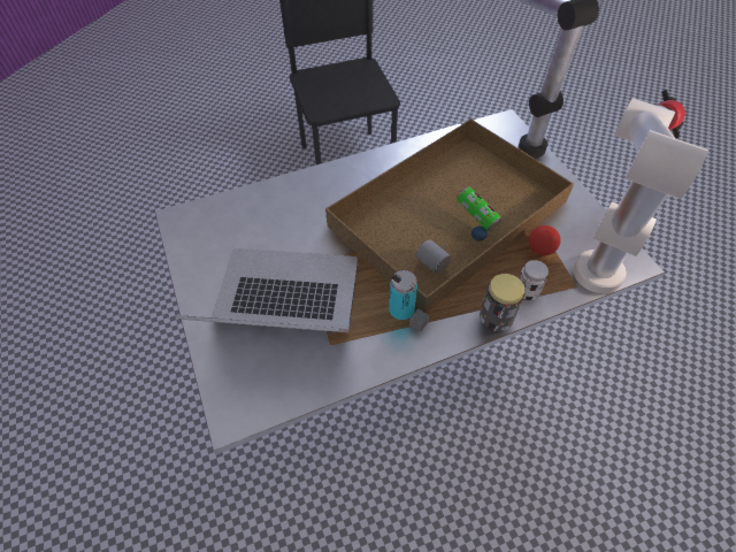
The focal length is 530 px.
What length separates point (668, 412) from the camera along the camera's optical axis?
201.0cm

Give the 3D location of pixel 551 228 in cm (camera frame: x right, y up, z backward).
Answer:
(49.5, 12.9, -142.5)

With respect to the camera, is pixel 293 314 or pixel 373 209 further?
pixel 373 209

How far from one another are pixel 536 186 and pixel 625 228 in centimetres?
45.5

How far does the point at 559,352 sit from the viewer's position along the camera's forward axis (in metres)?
2.162

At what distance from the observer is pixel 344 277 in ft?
4.629

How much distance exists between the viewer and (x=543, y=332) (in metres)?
2.217

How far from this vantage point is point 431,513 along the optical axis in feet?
5.919

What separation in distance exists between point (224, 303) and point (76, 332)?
123.4 centimetres

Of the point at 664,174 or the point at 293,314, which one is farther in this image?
the point at 293,314

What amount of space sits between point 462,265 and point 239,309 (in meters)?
0.607

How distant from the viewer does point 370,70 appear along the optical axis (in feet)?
8.366

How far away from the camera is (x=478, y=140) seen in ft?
5.662

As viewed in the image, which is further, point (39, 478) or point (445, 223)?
point (39, 478)

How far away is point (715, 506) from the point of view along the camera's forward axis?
1.811m

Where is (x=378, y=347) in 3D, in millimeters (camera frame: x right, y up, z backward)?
(27, -177, -1301)

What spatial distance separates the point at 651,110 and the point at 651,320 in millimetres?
1231
